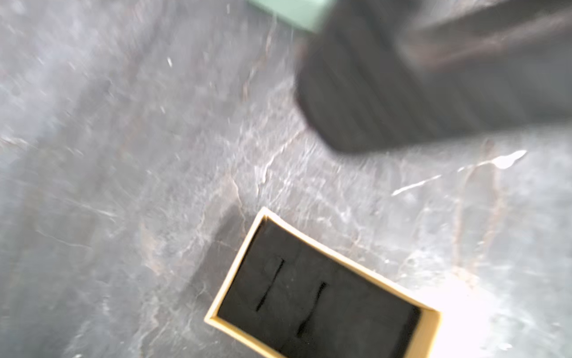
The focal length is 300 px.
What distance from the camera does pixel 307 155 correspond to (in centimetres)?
16.0

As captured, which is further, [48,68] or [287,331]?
[48,68]

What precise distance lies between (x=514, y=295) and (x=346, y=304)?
0.081 meters

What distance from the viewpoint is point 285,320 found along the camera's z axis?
0.396 ft

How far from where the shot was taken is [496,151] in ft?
0.562

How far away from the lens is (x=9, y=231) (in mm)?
130

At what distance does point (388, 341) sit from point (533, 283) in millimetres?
77

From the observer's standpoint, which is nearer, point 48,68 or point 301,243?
point 301,243

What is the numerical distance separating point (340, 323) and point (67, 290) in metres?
0.126

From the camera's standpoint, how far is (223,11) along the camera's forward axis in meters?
0.181

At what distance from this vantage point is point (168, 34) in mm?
172

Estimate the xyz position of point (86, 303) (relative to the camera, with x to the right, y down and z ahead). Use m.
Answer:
(-0.095, 0.056, 0.125)

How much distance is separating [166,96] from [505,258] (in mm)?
184

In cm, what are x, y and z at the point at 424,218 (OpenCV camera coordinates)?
(6.5, 1.9, 15.7)

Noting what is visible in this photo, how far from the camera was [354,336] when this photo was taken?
123 millimetres

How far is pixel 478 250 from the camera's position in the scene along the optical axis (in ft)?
0.509

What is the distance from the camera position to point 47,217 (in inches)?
5.28

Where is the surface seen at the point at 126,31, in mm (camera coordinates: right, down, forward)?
(-96, -82, 170)

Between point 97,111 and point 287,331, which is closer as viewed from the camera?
point 287,331

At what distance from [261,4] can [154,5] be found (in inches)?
2.56

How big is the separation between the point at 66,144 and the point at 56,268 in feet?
0.205
